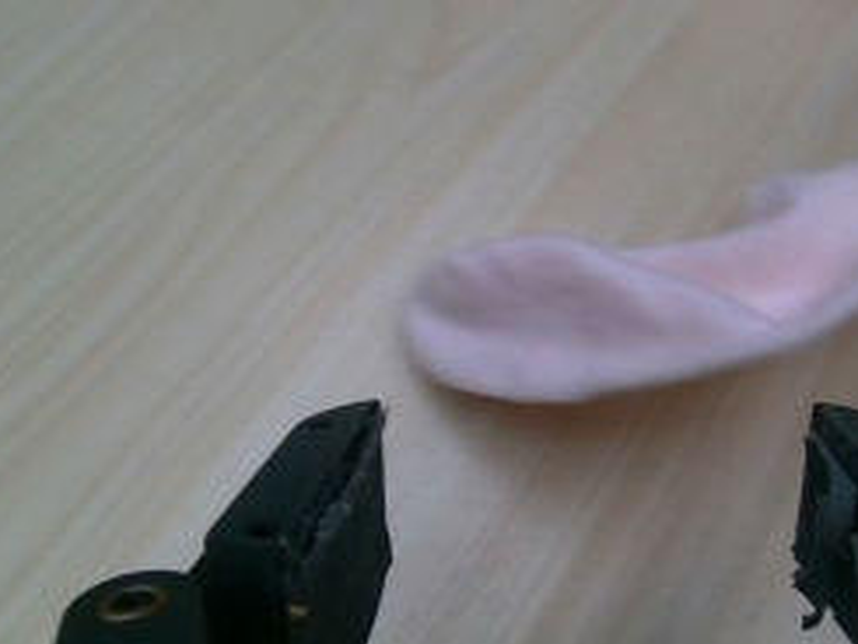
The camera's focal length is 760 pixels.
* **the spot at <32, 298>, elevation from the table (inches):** 0.0
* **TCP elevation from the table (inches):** 1.5
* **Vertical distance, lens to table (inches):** 5.5
